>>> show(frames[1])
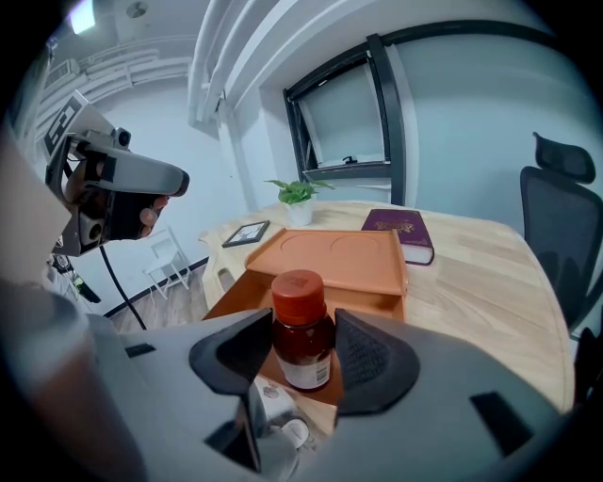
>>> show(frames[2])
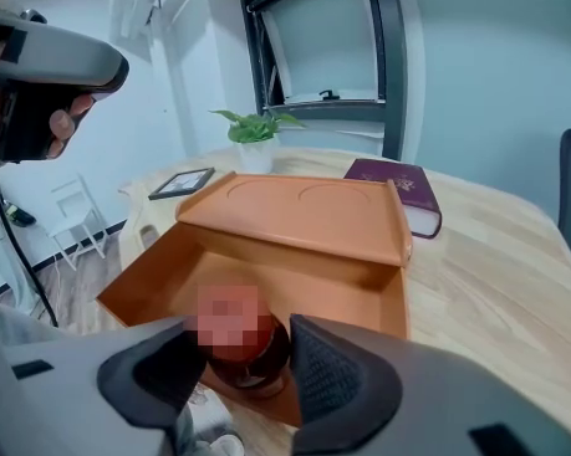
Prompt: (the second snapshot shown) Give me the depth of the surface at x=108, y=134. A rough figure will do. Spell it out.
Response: One hundred twenty-one centimetres

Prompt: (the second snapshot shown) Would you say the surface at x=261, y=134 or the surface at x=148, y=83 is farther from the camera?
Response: The surface at x=148, y=83

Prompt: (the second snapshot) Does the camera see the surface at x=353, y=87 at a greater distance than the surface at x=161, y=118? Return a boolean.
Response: False

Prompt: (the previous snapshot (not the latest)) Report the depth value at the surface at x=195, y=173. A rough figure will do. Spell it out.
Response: One hundred fifty-four centimetres

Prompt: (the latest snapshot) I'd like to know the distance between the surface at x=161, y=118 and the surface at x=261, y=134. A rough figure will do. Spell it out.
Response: One hundred eighty-three centimetres

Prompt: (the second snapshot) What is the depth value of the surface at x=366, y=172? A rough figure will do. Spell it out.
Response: Thirty-six centimetres

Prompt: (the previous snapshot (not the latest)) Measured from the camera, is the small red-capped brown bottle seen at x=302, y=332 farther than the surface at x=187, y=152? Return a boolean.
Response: False

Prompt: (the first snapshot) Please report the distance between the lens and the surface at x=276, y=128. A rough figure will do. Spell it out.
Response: One hundred eleven centimetres

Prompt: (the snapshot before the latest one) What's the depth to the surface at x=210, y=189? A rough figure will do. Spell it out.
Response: One hundred seventy-two centimetres

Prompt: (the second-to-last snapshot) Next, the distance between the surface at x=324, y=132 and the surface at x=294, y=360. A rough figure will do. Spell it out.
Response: One hundred fifty-four centimetres

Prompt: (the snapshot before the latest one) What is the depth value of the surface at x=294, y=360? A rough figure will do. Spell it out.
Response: Eight centimetres

